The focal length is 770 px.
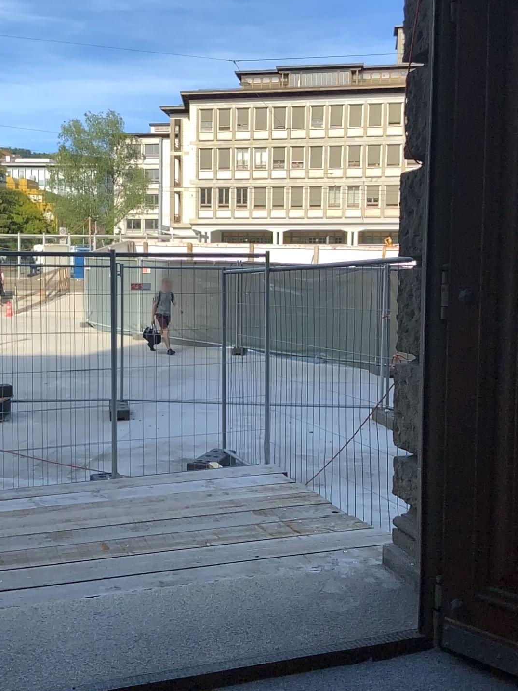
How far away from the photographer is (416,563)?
3.59 metres

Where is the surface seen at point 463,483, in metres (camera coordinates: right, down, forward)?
(0.83, 0.56, 3.19)

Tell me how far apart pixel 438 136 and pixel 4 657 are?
9.01ft

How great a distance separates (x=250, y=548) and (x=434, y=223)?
2163mm

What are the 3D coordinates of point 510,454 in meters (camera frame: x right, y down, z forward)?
(0.97, 0.42, 3.02)

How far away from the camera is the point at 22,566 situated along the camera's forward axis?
4.07 metres

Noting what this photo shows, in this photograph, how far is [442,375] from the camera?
129 inches

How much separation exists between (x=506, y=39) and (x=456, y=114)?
332 mm

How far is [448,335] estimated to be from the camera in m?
3.23

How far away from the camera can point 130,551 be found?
14.1 feet

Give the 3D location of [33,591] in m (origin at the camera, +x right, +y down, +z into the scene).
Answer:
(-1.09, 1.19, 3.74)

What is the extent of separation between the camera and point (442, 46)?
3128 mm

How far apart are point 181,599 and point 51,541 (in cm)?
110

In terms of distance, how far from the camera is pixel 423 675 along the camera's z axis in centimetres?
312

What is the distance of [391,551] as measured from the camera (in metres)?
4.23

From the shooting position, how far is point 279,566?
4.14 m
